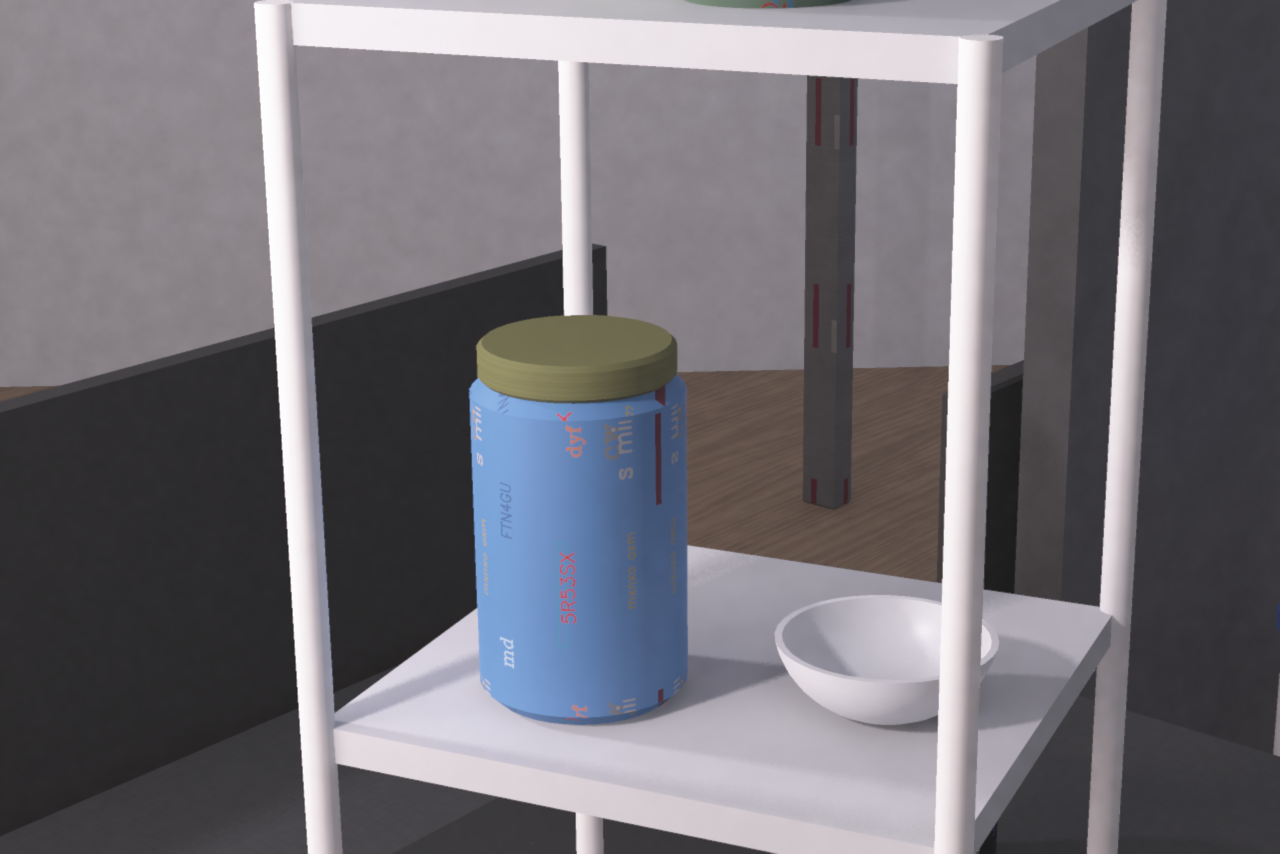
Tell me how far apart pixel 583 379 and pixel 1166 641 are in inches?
66.72

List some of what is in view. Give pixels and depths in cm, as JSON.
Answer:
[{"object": "bowl", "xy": [871, 652], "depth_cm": 95.6}]

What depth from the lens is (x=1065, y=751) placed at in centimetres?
157.3

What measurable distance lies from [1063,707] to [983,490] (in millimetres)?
215

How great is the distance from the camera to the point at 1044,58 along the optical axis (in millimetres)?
2106

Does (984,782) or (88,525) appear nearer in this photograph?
(984,782)

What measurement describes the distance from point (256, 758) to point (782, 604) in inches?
25.77

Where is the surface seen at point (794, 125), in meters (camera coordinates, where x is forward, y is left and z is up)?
(4.463, -0.302, 0.589)

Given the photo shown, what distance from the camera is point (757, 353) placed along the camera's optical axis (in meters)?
4.60

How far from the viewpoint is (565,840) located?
1.46m

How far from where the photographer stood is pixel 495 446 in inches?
34.90

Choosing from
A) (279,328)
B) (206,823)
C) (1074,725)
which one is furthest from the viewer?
(1074,725)

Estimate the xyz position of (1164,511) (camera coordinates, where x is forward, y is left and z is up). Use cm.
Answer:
(237.6, -54.6, -8.8)

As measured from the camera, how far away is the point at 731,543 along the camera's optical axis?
367.7cm

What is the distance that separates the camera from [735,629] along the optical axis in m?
1.01

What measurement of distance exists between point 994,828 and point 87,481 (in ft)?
2.08

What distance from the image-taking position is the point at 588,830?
1171 mm

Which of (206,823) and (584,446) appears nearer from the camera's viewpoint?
(584,446)
